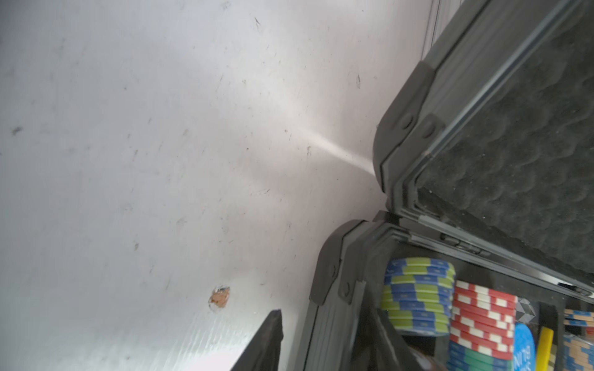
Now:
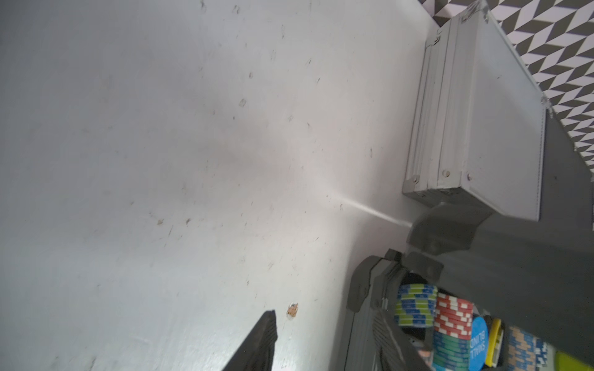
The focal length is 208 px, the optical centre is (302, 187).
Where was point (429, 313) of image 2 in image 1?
[441, 310]
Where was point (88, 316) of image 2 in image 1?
out of view
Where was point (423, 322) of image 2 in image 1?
[431, 326]
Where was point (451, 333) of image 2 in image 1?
[480, 347]
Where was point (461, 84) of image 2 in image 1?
out of view
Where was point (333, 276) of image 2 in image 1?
[292, 250]
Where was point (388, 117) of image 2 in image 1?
[385, 38]
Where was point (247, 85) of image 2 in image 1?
out of view
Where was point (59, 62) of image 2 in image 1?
out of view
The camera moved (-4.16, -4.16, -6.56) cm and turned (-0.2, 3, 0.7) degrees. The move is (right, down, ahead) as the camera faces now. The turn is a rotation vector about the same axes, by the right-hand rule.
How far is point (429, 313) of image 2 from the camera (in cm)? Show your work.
Same point in image 1: (441, 310)
Lens distortion: small, but non-square pixels can throw off triangulation
Depth by eye ≈ 16.7 cm
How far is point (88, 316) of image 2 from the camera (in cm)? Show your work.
Same point in image 1: out of view, so can't triangulate
Depth by eye ≈ 11.6 cm
